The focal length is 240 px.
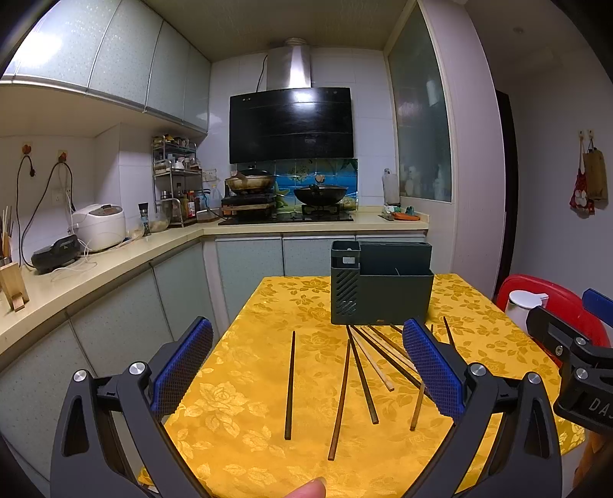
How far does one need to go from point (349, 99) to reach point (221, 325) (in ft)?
5.517

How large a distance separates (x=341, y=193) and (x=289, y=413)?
1.220 m

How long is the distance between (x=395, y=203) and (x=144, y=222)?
5.107 feet

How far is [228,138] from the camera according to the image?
5.107 ft

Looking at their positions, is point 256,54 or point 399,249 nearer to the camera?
point 399,249

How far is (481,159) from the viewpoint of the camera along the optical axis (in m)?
0.747

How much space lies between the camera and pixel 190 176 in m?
1.468

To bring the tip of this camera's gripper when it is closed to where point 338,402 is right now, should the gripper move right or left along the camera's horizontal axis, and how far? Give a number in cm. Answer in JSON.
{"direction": "right", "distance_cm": 4.5}

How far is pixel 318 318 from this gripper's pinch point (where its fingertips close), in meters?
0.393

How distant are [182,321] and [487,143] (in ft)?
5.256

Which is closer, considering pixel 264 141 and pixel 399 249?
pixel 399 249

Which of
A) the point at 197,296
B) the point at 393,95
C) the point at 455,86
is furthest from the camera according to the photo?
the point at 393,95

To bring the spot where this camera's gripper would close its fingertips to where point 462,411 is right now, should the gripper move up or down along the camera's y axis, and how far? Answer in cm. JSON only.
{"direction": "down", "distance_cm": 1.6}

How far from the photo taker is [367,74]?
53.90 inches

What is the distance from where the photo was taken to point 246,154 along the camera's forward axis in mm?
1463

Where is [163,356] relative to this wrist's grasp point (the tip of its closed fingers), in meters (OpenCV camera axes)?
(-0.055, 0.005, -0.057)

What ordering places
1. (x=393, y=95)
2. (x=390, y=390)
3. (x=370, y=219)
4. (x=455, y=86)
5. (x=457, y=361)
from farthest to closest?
(x=393, y=95) → (x=370, y=219) → (x=455, y=86) → (x=390, y=390) → (x=457, y=361)

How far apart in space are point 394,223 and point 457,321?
756mm

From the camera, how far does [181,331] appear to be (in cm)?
93.7

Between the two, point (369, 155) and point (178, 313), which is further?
point (369, 155)

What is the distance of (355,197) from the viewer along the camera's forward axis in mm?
1634

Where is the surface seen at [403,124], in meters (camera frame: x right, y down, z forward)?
(0.652, -0.866, 1.309)

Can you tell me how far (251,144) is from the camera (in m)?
1.444

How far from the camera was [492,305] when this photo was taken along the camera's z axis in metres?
0.466

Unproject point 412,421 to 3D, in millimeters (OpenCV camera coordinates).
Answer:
(137, 215, 225)

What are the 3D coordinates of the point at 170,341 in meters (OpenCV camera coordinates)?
(-0.570, 0.367, 0.832)

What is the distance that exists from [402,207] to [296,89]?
109.5 cm
